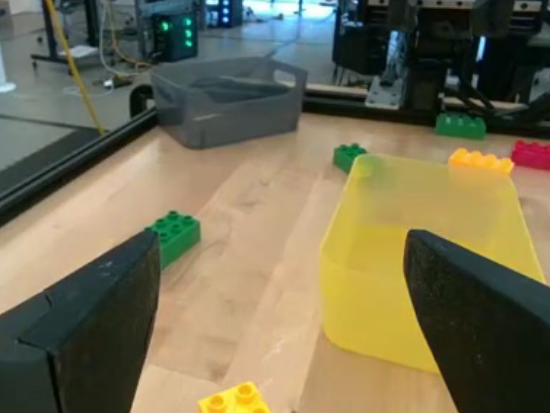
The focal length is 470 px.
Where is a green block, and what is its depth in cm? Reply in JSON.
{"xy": [177, 229], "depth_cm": 38.7}
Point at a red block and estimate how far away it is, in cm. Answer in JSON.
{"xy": [534, 156], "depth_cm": 54.9}
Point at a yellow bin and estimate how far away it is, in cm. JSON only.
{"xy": [407, 194], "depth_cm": 41.4}
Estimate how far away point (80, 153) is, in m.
0.54
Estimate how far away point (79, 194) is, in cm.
48.4
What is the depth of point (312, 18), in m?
4.41
